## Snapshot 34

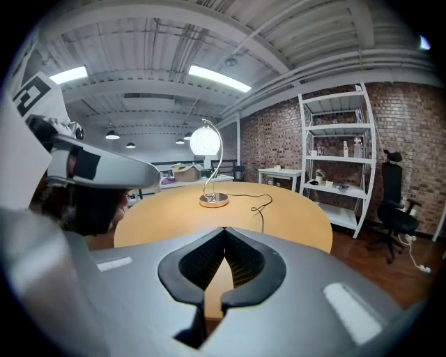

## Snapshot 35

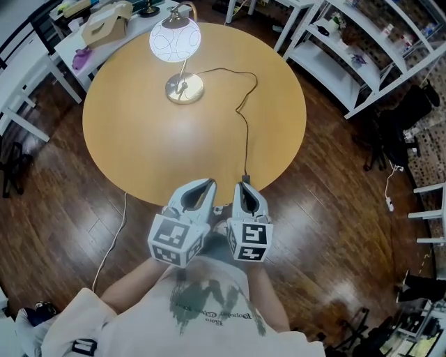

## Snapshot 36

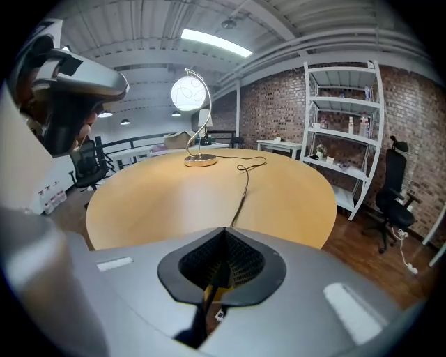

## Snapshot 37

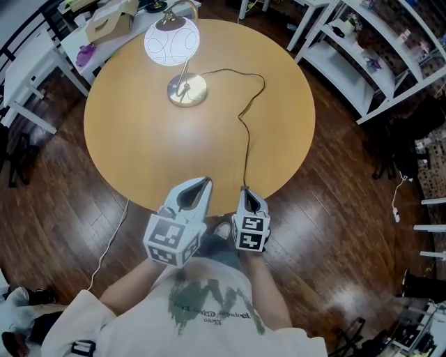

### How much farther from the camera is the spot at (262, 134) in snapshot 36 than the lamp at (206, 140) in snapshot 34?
2.12 meters

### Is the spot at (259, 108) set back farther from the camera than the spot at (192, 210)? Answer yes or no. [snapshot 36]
yes

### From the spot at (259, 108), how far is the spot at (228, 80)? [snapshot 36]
approx. 1.47 meters

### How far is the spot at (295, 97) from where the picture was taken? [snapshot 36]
approx. 1.54 meters

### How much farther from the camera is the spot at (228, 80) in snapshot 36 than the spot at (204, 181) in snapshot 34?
1.54 meters

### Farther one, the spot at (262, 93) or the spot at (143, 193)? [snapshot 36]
the spot at (262, 93)

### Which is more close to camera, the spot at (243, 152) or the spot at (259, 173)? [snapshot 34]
the spot at (259, 173)

